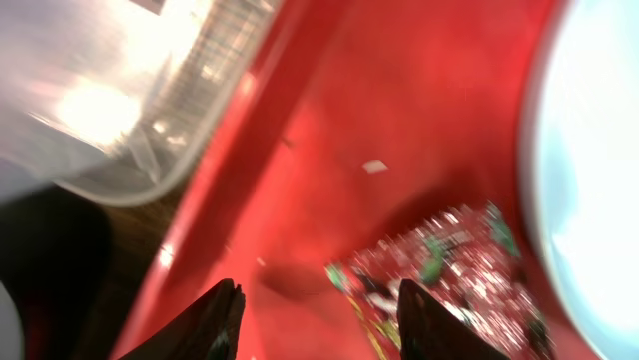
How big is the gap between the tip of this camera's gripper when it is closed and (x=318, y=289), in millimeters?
17

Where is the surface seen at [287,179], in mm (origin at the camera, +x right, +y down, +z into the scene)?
(-11, 0, 104)

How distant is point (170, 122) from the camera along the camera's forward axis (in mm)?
95

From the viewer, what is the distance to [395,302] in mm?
105

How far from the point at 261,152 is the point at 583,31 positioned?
0.318ft

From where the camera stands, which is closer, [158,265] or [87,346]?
[158,265]

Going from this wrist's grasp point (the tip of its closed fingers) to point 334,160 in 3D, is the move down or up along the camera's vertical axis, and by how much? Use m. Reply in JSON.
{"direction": "up", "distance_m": 0.040}

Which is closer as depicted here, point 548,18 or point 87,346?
point 548,18

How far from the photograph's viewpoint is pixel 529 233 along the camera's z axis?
101 mm

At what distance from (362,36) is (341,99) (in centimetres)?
1.9

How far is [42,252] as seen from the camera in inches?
4.19

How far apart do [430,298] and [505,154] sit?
0.055 m

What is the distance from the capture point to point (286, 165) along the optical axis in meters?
0.103

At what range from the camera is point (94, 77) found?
93 mm

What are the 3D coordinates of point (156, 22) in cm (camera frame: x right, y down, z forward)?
(-4.6, -4.4, 9.0)

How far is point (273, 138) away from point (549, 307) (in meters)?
0.109

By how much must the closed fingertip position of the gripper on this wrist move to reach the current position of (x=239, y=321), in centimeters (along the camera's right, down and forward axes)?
(-2.3, 0.8, 0.0)

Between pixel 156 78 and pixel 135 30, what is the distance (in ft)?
0.046

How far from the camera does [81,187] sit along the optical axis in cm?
9.9

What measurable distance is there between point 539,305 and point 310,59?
0.109 meters

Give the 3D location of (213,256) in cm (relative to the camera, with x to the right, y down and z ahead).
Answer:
(-3.5, 2.5, 10.6)

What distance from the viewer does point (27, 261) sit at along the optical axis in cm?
10.7

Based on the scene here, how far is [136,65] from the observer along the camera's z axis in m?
0.093

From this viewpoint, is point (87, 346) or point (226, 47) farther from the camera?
point (87, 346)

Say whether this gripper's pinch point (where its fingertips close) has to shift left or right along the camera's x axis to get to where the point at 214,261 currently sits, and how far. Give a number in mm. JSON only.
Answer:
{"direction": "left", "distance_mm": 35}
